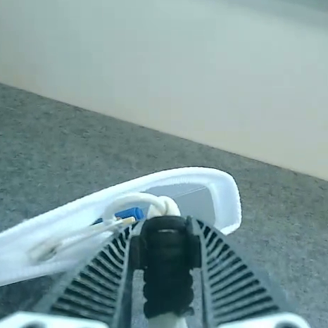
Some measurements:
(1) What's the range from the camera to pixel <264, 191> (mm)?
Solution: 415 mm
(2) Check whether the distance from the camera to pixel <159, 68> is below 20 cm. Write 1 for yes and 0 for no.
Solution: 0
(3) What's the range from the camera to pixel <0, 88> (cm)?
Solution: 50.5 cm
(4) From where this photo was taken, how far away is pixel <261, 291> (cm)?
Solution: 8.5 cm
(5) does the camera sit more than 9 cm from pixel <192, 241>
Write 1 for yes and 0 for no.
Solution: 1
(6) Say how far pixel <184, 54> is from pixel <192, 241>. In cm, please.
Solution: 35.7 cm
